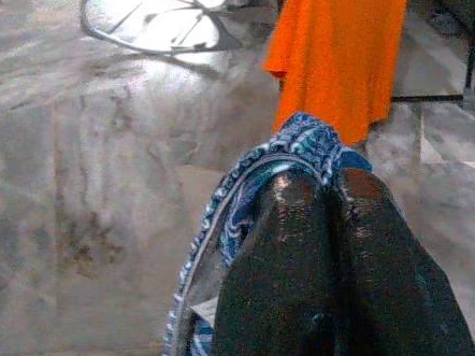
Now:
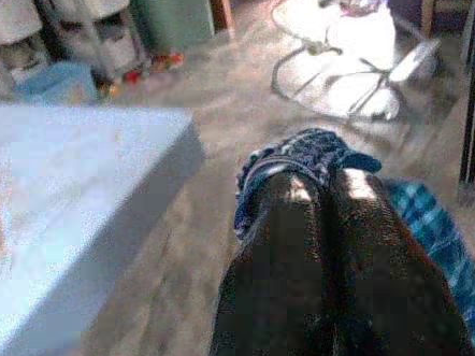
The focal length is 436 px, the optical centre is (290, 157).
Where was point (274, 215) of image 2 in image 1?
on the gripper
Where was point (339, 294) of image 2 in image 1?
on the gripper
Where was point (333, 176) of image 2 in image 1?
on the gripper
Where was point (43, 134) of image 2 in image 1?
out of view
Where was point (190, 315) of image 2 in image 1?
[23, 264]
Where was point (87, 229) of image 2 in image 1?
out of view
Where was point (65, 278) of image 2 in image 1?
out of view
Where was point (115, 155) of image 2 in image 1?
out of view
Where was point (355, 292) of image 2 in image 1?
on the gripper
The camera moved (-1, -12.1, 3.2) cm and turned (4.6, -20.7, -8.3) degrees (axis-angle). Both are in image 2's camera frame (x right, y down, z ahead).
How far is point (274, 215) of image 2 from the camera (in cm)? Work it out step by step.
Match in image 1: it moves with the camera, so can't triangulate
Depth ≈ 7.1 cm
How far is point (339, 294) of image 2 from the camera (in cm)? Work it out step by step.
Match in image 1: it moves with the camera, so can't triangulate
Depth ≈ 6.3 cm
